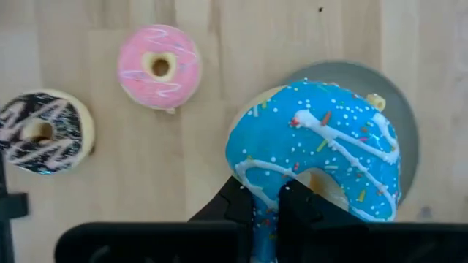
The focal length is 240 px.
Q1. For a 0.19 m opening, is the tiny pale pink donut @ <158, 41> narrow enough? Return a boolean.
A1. True

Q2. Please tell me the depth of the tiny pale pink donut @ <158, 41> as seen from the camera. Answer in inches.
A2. Approximately 8.8 in

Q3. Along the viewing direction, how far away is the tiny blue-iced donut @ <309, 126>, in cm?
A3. Approximately 8.1 cm

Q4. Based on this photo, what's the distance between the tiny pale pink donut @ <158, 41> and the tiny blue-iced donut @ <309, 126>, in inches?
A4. Approximately 7.6 in

